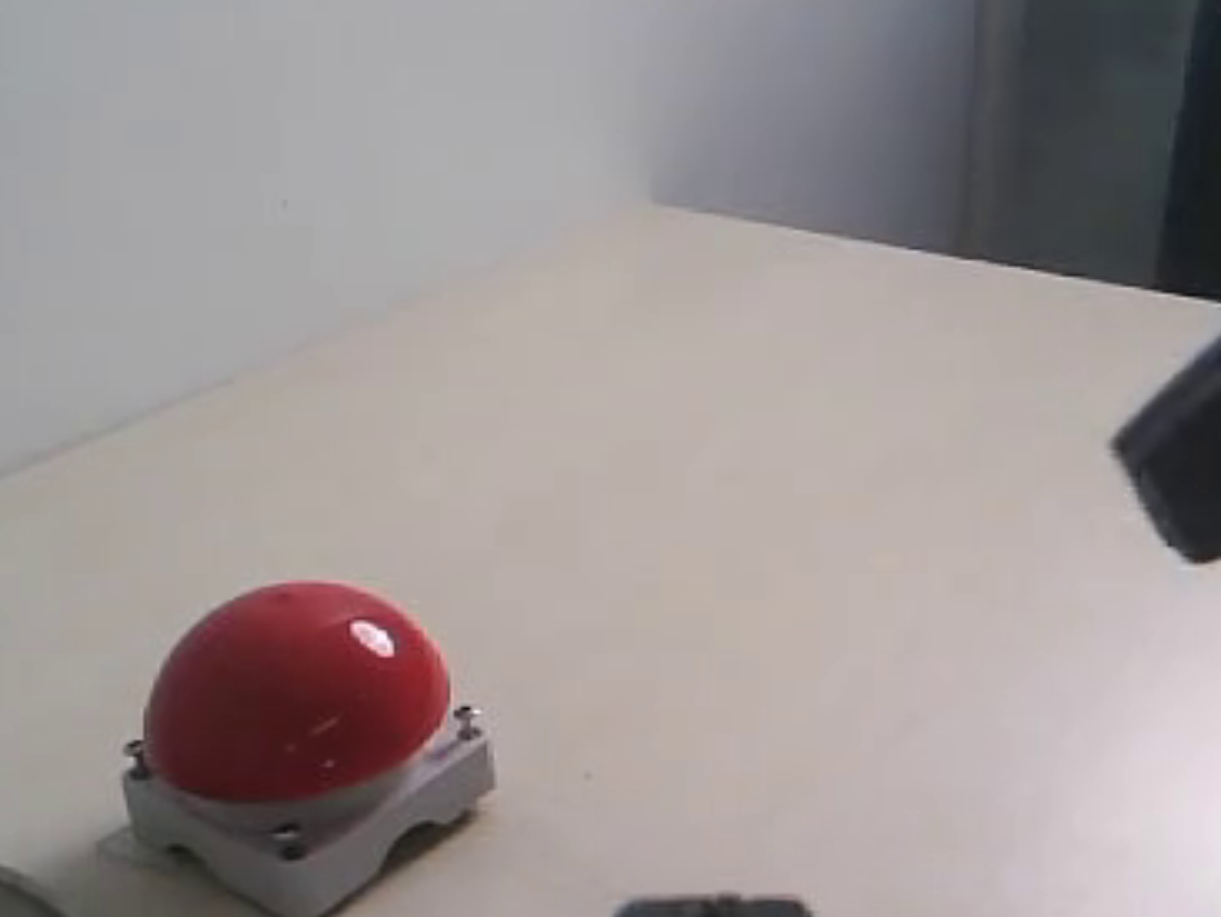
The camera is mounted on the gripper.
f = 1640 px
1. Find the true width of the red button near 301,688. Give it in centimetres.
Approximately 8.8 centimetres
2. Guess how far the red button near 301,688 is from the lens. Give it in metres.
Approximately 0.480 metres
